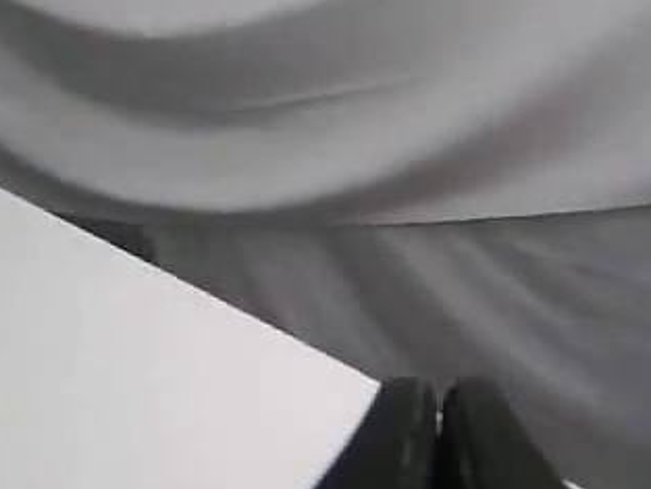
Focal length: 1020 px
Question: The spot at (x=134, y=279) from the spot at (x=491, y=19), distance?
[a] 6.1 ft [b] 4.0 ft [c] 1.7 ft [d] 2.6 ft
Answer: [c] 1.7 ft

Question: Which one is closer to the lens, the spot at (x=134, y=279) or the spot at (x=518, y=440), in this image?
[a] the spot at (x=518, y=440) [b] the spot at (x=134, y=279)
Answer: [a] the spot at (x=518, y=440)

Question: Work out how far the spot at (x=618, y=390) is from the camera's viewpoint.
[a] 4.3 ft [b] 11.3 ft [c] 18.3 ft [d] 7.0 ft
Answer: [a] 4.3 ft

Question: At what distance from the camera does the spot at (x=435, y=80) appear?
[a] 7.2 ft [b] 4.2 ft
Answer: [b] 4.2 ft

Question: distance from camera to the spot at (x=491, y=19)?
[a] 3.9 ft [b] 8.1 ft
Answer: [a] 3.9 ft

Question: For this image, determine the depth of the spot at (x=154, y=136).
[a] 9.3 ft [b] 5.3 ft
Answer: [b] 5.3 ft

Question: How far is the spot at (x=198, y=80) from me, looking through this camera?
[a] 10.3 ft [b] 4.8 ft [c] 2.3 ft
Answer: [b] 4.8 ft

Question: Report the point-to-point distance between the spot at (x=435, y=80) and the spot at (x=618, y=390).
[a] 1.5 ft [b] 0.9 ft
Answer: [a] 1.5 ft

